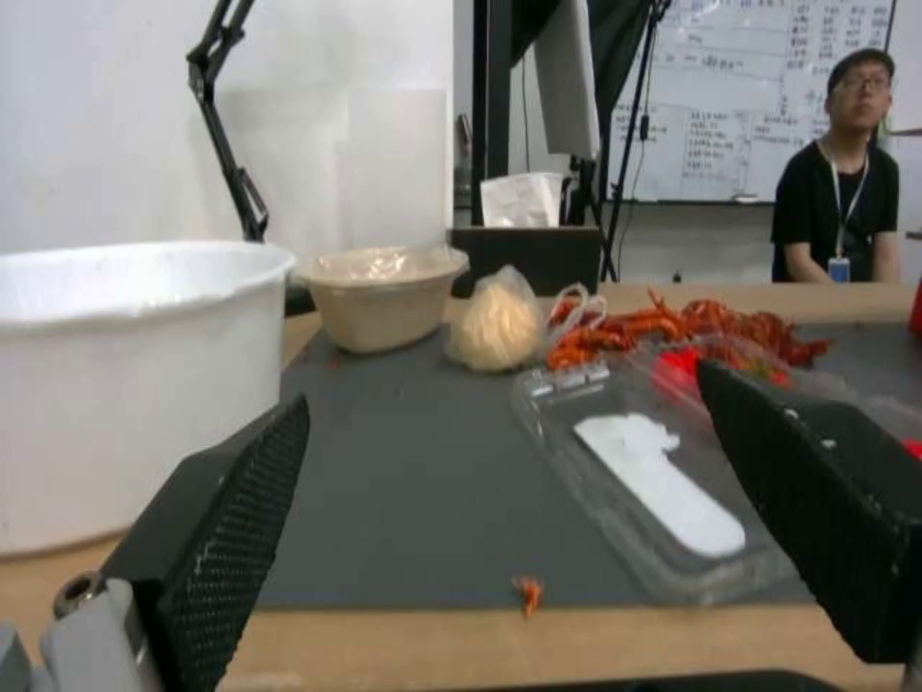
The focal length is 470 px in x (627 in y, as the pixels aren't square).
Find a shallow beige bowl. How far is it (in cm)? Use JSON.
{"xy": [379, 296], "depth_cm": 42.8}
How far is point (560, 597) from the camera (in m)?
0.202
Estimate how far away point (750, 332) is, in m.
0.435
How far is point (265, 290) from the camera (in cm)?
25.1
